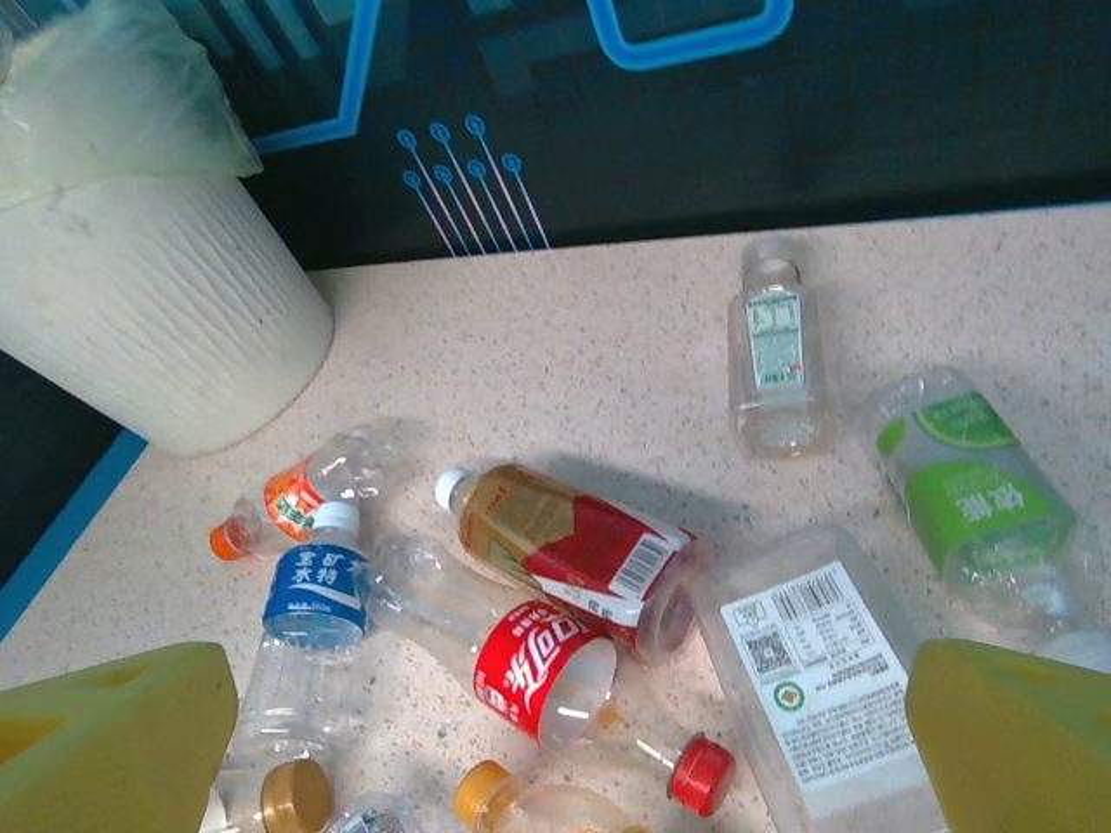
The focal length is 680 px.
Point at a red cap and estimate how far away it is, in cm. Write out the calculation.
Location: (700, 781)
Edges: (677, 762), (727, 790)
Size in the image = sqrt((727 - 677)**2 + (790 - 762)**2) = 57 px
Actual size ~ 2.4 cm
Distance from the camera = focal length * actual size / size in the image = 680 * 2.4 / 57 = 28.6 cm
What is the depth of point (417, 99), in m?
0.567
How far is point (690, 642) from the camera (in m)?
0.370
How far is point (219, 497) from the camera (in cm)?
59.2
